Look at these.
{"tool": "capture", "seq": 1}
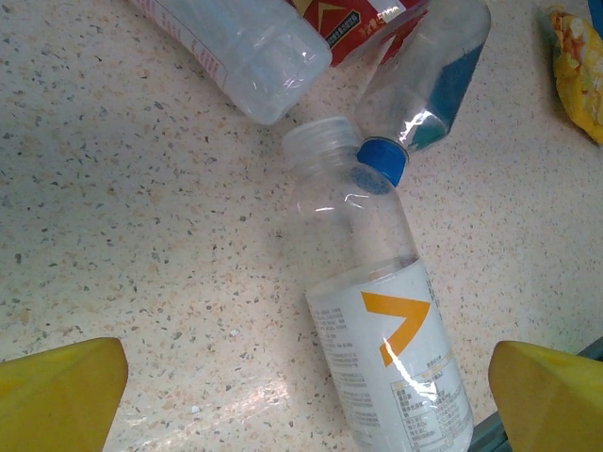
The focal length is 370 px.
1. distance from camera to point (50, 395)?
about 6.8 cm
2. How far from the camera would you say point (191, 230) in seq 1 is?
about 19.3 cm
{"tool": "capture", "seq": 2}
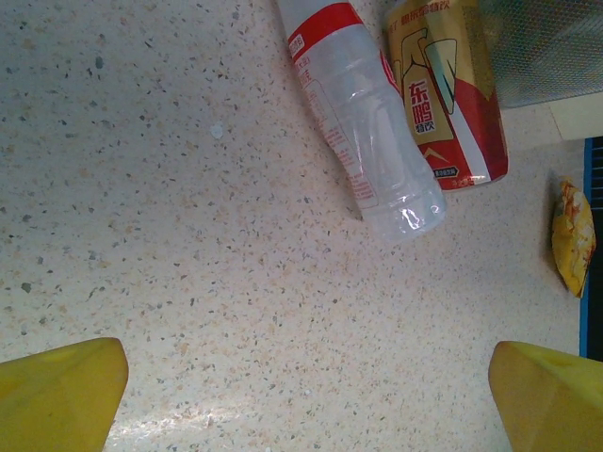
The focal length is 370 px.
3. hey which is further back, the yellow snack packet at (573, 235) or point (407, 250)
the yellow snack packet at (573, 235)
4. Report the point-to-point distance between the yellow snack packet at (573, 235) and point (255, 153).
about 46.7 cm
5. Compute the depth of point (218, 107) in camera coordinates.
about 20.5 cm
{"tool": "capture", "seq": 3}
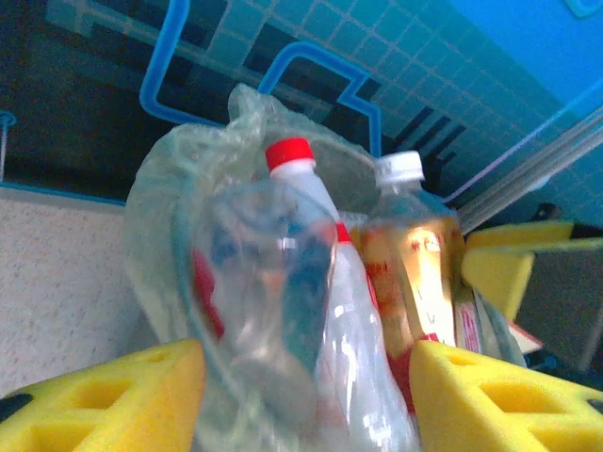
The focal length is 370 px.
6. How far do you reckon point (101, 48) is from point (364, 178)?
about 27.7 cm
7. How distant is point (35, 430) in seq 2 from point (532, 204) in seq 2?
about 53.9 cm
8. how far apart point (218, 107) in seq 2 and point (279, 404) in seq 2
about 18.2 cm
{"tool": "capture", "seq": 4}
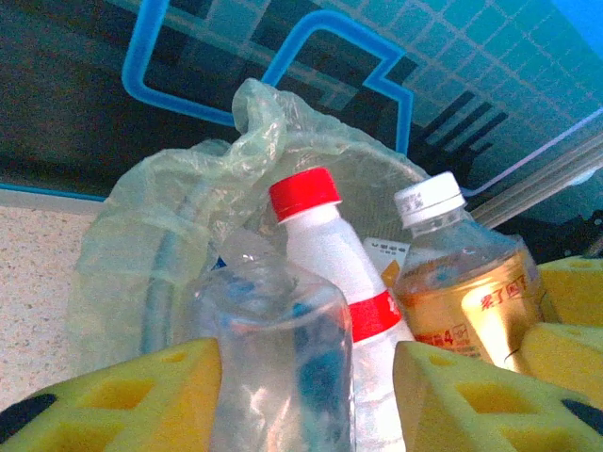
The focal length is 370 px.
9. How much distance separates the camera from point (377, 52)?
about 35.8 cm
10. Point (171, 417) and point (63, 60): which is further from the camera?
point (63, 60)
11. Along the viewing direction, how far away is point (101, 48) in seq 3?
about 34.4 cm
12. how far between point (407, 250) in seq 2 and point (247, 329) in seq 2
about 15.8 cm
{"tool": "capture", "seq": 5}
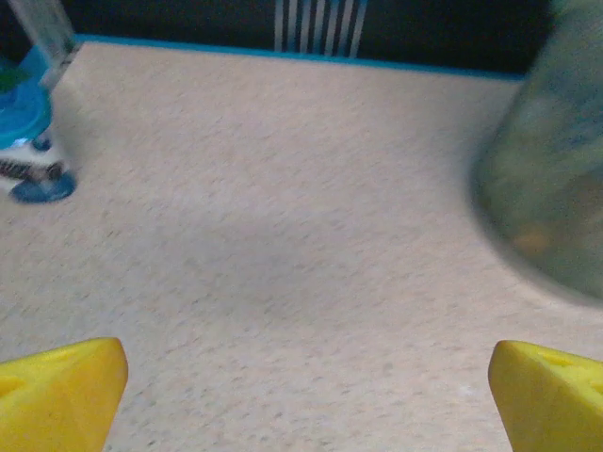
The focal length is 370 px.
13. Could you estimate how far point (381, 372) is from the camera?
about 29.4 cm
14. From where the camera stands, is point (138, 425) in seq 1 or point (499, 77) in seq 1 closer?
point (138, 425) in seq 1
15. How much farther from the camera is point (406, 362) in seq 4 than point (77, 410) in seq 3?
2.2 cm
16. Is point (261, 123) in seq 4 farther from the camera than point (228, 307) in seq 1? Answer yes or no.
no
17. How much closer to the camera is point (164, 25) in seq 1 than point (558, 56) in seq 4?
24.5 cm
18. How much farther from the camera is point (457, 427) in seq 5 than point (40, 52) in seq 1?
10.8 cm
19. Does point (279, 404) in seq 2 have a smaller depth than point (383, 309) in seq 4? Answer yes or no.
no
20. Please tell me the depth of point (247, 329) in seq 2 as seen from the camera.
about 21.4 cm
